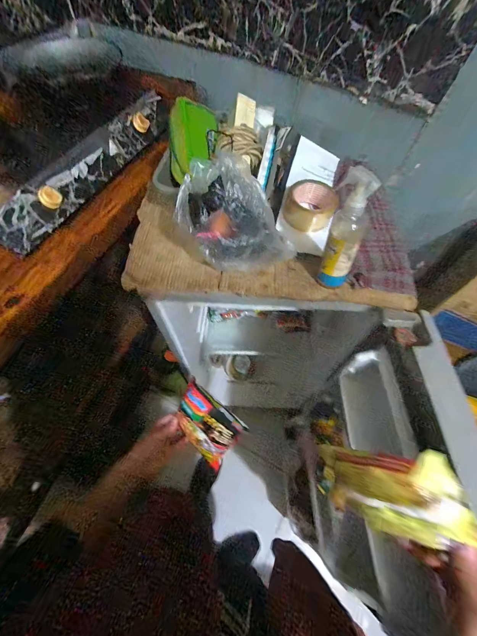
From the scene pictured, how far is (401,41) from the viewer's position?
2.339ft

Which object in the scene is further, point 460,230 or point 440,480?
point 460,230

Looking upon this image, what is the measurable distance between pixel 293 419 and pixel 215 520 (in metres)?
0.540

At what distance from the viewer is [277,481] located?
1.115 m

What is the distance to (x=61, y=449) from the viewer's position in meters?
0.810

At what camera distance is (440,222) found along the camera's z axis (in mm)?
1025

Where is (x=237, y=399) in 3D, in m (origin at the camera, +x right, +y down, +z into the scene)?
(-0.005, 0.396, 1.310)

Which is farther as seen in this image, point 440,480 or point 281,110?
point 281,110

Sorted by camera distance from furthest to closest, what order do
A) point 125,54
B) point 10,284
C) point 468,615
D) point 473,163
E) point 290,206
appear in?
1. point 125,54
2. point 473,163
3. point 10,284
4. point 290,206
5. point 468,615

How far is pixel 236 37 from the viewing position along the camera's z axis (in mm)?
884

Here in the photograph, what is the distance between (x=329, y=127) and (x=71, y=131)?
0.803 metres

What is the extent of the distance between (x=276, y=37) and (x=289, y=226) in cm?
73.1

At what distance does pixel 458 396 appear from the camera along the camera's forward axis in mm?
387

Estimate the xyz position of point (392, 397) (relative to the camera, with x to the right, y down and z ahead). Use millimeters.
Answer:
(260, 134, 456)

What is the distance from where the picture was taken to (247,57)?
0.900 m

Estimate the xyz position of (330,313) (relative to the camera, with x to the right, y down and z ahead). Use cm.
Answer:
(35.8, -1.7, 105.7)

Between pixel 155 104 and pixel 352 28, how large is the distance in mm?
612

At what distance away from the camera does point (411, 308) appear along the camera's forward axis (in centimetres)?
46.8

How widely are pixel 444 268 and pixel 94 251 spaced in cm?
122.0

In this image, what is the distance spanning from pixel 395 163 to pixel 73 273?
104.1 centimetres

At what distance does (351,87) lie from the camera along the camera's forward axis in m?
0.828

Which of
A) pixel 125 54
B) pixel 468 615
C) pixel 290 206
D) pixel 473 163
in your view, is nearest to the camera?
pixel 468 615
